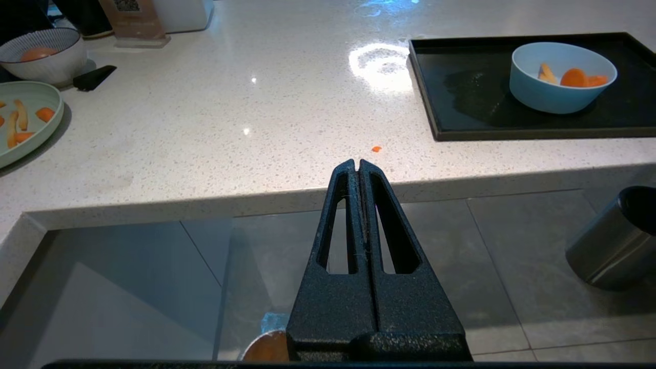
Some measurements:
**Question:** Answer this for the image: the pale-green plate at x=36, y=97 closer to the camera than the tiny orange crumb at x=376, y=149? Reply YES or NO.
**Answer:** NO

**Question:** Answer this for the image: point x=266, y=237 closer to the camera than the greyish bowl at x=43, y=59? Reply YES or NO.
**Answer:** NO

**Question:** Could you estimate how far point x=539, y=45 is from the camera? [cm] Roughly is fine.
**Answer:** 47

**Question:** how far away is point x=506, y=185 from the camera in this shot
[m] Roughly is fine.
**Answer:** 0.40

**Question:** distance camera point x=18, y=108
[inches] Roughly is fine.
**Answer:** 19

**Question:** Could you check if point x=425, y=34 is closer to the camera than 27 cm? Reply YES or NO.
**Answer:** NO

